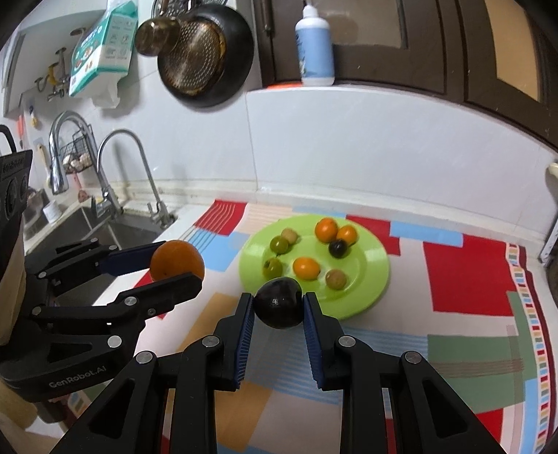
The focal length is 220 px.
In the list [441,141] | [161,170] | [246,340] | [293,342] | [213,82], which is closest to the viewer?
[246,340]

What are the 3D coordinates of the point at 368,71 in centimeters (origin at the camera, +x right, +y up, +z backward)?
(15.9, 28.0, -30.9)

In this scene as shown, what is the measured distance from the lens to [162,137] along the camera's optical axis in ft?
1.531

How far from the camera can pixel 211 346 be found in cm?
6.8

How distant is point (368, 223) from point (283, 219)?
0.154 meters

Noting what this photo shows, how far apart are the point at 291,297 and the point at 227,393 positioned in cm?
16.9

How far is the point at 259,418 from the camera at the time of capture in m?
0.156

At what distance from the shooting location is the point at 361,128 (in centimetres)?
32.2

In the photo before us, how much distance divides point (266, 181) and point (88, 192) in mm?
921

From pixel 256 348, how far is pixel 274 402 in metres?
0.069

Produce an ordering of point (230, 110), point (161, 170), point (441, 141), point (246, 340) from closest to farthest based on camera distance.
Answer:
point (246, 340) < point (441, 141) < point (230, 110) < point (161, 170)

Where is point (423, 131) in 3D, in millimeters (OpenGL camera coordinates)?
(230, 155, -281)

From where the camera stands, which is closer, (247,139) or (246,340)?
(246,340)

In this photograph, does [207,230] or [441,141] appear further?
[207,230]

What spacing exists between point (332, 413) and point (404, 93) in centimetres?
43.5

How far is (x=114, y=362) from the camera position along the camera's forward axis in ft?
0.189

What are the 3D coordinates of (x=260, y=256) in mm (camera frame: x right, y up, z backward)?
(-28, -44, -334)

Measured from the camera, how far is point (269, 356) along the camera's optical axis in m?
0.215

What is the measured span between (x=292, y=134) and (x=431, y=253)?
31.7cm

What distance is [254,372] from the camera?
20.0 centimetres

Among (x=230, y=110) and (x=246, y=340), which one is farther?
(x=230, y=110)

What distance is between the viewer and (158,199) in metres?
0.458

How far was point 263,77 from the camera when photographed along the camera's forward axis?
378 millimetres
